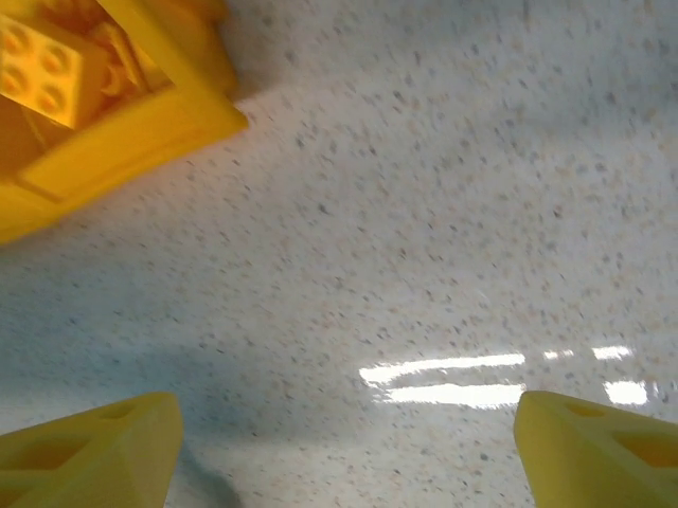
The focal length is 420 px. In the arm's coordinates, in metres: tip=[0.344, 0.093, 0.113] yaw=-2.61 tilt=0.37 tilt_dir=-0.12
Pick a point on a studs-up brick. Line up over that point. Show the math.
Studs-up brick: pixel (53, 71)
Spot straight below the gripper: (412, 282)
Offset right in the picture ~ -0.137 m
Offset up in the picture ~ 0.090 m
Picture right, in the arm's axes = (cos(yaw), sin(yaw)) = (cos(-2.61), sin(-2.61)) = (-0.862, -0.507)
Picture up, in the arm's axes = (-sin(yaw), cos(yaw)) = (0.507, -0.862)
Move = offset right * picture right + offset up * picture up = -0.137 * (-0.862, -0.507) + 0.090 * (0.507, -0.862) = (0.164, -0.008) m
Target = tip + move = (0.344, 0.093) + (0.164, -0.008) = (0.508, 0.085) m
Length of the move = sqrt(0.164**2 + (-0.008)**2) = 0.164 m
Lined up to begin with (within 0.02 m)? 0.164 >= 0.02, so no
